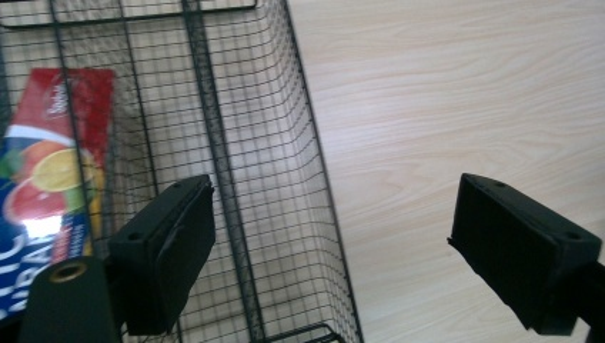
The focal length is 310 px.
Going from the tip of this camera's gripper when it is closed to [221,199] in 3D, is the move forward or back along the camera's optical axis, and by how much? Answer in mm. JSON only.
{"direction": "forward", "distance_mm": 204}

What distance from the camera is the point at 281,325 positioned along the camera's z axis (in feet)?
1.033

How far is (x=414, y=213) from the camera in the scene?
1.165 feet

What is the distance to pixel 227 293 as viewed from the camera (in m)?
0.308

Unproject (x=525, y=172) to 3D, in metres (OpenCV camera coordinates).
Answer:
(0.281, 0.001, 0.387)

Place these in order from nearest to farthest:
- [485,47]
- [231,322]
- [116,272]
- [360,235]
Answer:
1. [116,272]
2. [231,322]
3. [360,235]
4. [485,47]

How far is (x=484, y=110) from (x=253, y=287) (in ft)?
1.143

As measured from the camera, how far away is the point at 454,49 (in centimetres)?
39.0

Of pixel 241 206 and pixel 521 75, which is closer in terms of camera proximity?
pixel 241 206

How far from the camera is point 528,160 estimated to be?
39.0cm

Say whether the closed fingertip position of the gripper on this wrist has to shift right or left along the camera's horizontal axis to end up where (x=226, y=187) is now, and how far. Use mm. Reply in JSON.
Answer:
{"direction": "left", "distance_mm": 88}

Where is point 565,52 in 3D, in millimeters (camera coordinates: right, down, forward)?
(360, -164, 421)

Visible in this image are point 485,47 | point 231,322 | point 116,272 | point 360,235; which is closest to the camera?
point 116,272

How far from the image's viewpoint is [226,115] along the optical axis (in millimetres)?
328

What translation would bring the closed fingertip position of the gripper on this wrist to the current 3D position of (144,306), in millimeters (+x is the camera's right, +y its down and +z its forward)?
(-44, 21, -47)

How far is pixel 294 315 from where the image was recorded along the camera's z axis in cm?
31.8

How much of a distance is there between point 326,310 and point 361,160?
16.6 centimetres

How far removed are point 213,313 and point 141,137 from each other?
0.616ft

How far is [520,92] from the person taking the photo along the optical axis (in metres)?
0.401

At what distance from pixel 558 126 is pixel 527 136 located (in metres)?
0.052

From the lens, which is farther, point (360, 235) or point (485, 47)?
point (485, 47)

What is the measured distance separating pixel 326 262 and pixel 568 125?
0.373 meters

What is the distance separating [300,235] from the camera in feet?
1.078

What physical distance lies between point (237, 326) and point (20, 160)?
23.1 centimetres

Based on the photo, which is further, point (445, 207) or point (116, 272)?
point (445, 207)

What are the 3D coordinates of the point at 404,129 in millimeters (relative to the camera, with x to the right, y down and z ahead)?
(120, -50, 366)

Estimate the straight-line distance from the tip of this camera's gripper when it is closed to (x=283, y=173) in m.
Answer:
0.221
